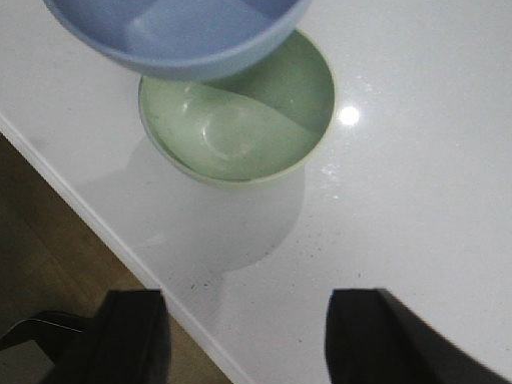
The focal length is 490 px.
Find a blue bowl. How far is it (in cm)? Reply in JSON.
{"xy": [177, 22], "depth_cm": 29.9}
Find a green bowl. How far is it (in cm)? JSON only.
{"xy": [244, 127], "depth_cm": 37.6}
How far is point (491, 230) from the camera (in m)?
0.36
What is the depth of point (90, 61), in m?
0.41
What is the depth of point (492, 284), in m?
0.35
